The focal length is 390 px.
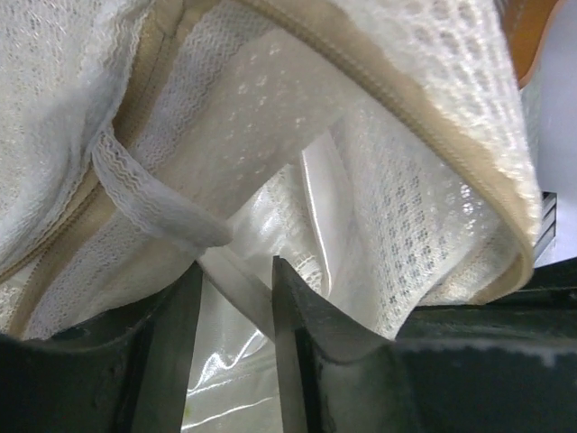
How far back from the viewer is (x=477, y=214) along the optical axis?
0.099 meters

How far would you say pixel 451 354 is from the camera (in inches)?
1.37

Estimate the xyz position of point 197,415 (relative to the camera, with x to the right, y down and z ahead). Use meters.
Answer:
(-0.035, 0.077, 0.146)

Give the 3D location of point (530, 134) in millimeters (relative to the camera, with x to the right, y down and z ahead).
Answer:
(298, -101, 508)

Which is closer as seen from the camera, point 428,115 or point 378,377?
point 378,377

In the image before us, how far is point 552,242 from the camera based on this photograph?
0.625 meters

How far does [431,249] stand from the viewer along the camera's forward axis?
111 millimetres

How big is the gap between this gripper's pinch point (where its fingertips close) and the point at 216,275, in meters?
0.029

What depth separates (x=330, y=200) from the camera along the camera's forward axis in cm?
15.0

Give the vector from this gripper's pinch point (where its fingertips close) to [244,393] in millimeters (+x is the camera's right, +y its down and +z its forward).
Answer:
(3, 52, 5)

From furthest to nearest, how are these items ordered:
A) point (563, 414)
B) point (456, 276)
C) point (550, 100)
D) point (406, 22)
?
point (550, 100) → point (456, 276) → point (406, 22) → point (563, 414)

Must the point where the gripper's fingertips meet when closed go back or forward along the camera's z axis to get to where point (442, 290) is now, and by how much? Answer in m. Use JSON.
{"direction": "back", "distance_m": 0.025}

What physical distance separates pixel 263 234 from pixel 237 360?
0.166 feet

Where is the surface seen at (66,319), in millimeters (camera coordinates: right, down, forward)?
(-50, 23, 82)

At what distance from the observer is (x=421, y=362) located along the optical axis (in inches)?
1.34

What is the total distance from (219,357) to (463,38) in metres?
0.129

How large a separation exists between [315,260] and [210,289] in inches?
1.69

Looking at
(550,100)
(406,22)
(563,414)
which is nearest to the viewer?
(563,414)

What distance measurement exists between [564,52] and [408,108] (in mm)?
554

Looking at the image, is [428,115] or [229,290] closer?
[428,115]

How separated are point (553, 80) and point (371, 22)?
0.567 metres

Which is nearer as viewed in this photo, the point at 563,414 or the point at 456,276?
the point at 563,414

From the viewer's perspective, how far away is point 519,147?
8.1cm

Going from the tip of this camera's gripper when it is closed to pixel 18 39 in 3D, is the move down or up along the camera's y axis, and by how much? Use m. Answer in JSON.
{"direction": "up", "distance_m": 0.057}

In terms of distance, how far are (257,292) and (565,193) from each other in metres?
0.607

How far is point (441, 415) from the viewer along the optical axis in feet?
0.103

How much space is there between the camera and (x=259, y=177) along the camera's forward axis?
3.51 inches
